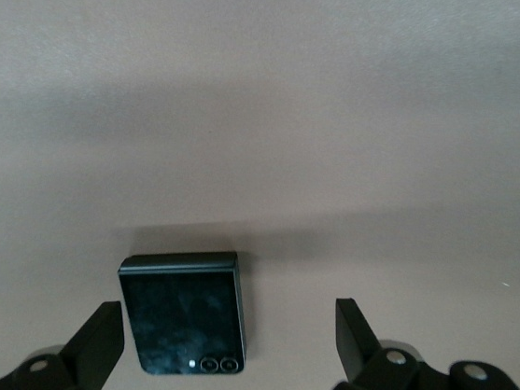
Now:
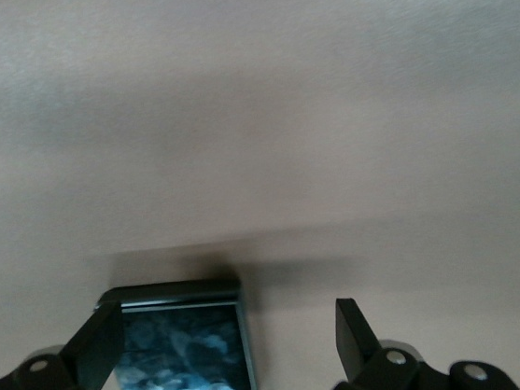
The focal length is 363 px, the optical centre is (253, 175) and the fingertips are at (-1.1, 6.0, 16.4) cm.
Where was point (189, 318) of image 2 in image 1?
[194, 281]
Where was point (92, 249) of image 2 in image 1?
[119, 222]
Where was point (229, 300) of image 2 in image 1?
[227, 268]
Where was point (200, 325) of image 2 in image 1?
[202, 287]
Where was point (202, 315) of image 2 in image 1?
[204, 279]
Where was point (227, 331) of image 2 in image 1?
[224, 293]
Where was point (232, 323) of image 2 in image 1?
[229, 286]
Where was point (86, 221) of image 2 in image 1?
[115, 199]
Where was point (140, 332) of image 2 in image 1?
[153, 290]
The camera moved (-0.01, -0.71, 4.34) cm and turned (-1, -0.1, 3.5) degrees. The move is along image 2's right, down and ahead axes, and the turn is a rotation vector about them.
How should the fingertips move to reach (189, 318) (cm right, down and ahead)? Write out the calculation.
Match in image 1: (194, 281)
Lens distortion: small
Without the rotation = (194, 281) rotated by (1, 0.1, -3.5) degrees = (201, 277)
Disparity in y = 277 - 318 = -41 px
Pixels from centre = 277 - 175 = 102 px
Depth = (focal length × move down - pixels from centre × move ahead) / disparity = (363 × (-0.71) - 102 × 4.34) / (-41) = (-257.73 - 442.68) / (-41) = -700.41 / (-41) = 17.1 cm
Right of the camera = (x - centre x) × depth / focal length = (189 - 253) × 17.1 / 363 = -3.0 cm
Down from the camera = (y - centre y) × depth / focal length = (318 - 175) × 17.1 / 363 = 6.7 cm
Offset = (right, down, depth) - fingertips = (-3.0, 6.7, 17.1) - (-1.1, 6.0, 16.4) = (-1.9, 0.7, 0.7) cm
Would the fingertips close on that exact spot? maybe
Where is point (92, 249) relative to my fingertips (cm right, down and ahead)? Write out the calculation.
Match in image 1: (119, 222)
Lens distortion: small
Without the rotation = (119, 222) rotated by (1, 0.1, -3.5) degrees = (123, 224)
Disparity in x = 123 - 92 = 31 px
Pixels from centre = 123 - 253 = -130 px
Depth = (focal length × move right - pixels from centre × move ahead) / disparity = (363 × (-0.01) - (-130) × 4.34) / 31 = (-3.63 - (-564.2)) / 31 = 560.57 / 31 = 18.1 cm
Right of the camera = (x - centre x) × depth / focal length = (92 - 253) × 18.1 / 363 = -8.0 cm
Down from the camera = (y - centre y) × depth / focal length = (249 - 175) × 18.1 / 363 = 3.7 cm
Offset = (right, down, depth) - fingertips = (-8.0, 3.7, 18.1) - (-1.1, 6.0, 16.4) = (-6.9, -2.3, 1.7) cm
Would the fingertips close on that exact spot? no
